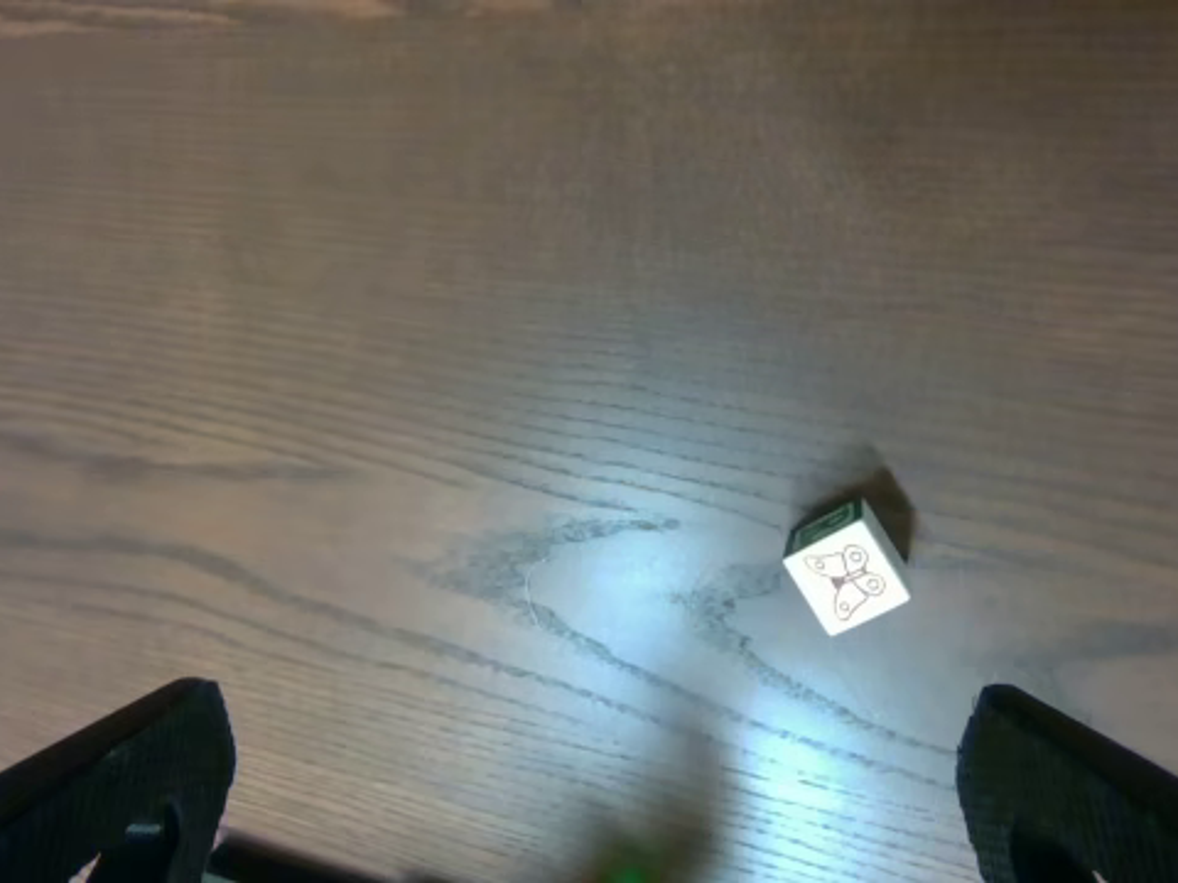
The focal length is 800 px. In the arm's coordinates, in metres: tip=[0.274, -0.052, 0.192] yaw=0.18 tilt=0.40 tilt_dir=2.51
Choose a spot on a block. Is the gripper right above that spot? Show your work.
Block: pixel (840, 553)
Where the gripper would land: (742, 444)
Error right in the picture: about 0.035 m
Error up in the picture: about -0.029 m
Picture right, in the arm's axes = (cos(yaw), sin(yaw)) = (cos(0.18), sin(0.18)) = (0.984, 0.179)
Picture up, in the arm's axes = (-sin(yaw), cos(yaw)) = (-0.179, 0.984)
Move = error right * picture right + error up * picture up = 0.035 * (0.984, 0.179) + (-0.029) * (-0.179, 0.984) = (0.040, -0.022) m
Target = tip + move = (0.274, -0.052) + (0.040, -0.022) = (0.314, -0.074) m
Length of the move = sqrt(0.040^2 + (-0.022)^2) = 0.046 m
Lined up (within 0.02 m)? 0.046 >= 0.02, so no
